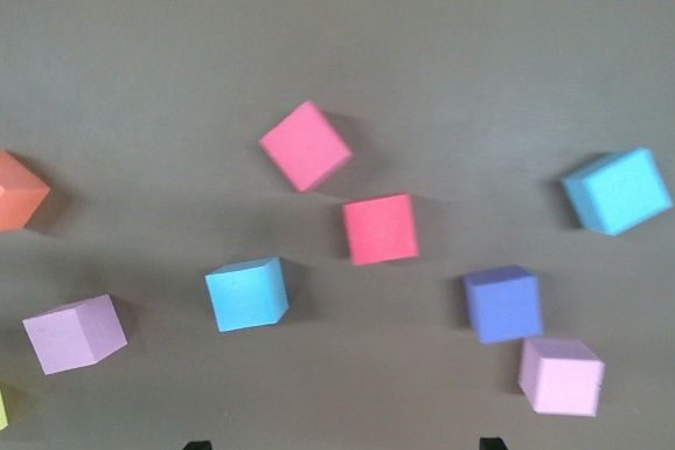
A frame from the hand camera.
Query: Would pushing the blue block at [619, 192] to the left, as seen from the camera, move it toward the reddish-pink block at [305, 146]?
Result: Yes
Query: Copying the photo's arrangement of the blue block at [619, 192] and the purple block at [76, 333] onto a shelf, which side would the blue block at [619, 192] occupy, right or left?
Result: Right
Query: To get the reddish-pink block at [305, 146] closer to the gripper, should someone slide it right or left in the camera image?
Result: Right
Query: If someone looks at this photo as it is, which side, right or left, should they search for the purple block at [76, 333]?
Result: Left
